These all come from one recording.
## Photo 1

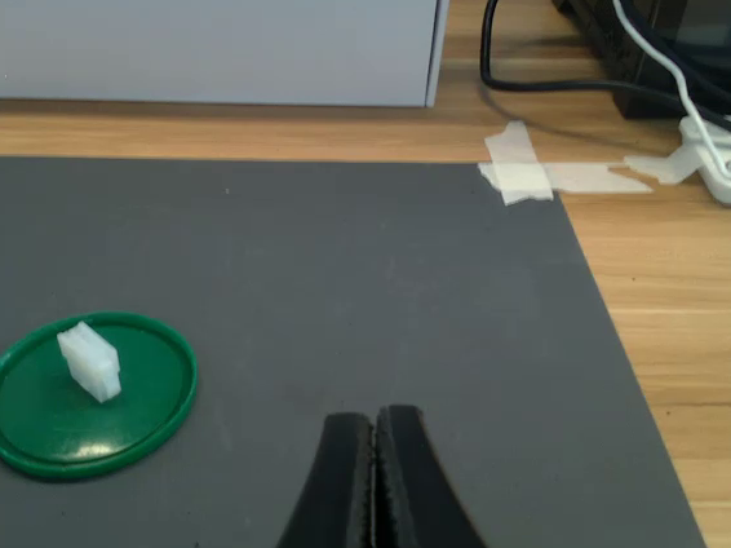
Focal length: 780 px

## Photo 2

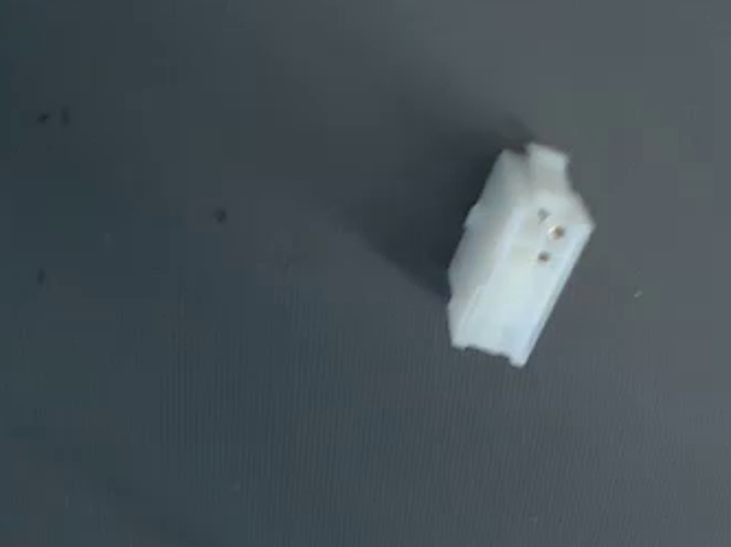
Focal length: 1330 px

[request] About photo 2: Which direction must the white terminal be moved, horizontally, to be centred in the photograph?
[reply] left
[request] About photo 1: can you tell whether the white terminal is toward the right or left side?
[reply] left
